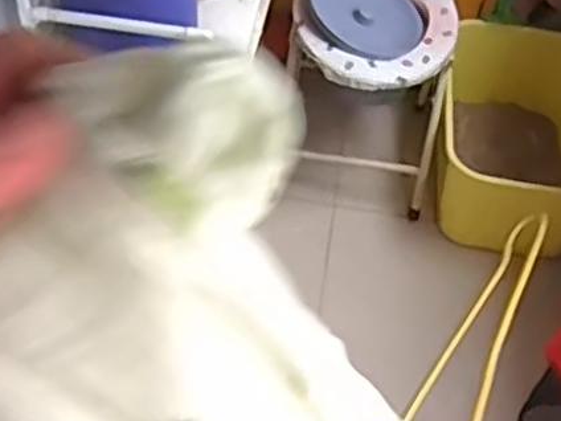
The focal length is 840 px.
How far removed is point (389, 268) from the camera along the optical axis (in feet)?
6.316

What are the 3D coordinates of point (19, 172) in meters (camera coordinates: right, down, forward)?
(-0.056, -0.008, 0.187)

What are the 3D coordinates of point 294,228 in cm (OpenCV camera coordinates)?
(3.3, 3.9, 190.9)

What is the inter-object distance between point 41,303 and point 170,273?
0.102 ft

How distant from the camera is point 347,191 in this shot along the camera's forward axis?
1970mm

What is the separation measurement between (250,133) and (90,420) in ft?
0.302

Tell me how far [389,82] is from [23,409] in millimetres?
1532

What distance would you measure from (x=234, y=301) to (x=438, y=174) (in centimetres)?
173.2

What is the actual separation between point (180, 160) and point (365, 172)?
1804 millimetres

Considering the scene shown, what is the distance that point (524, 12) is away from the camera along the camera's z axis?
7.453 ft

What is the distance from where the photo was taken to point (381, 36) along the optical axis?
5.769ft

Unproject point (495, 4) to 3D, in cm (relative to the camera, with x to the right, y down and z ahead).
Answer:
(54.3, -51.9, 208.7)

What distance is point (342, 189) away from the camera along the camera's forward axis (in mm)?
1969

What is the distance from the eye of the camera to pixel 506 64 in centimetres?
234.0

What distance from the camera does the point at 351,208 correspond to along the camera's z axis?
6.438 feet

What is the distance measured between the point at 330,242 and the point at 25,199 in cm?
174.2

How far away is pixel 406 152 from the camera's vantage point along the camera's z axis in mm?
2206

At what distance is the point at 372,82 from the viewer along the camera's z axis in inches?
65.94
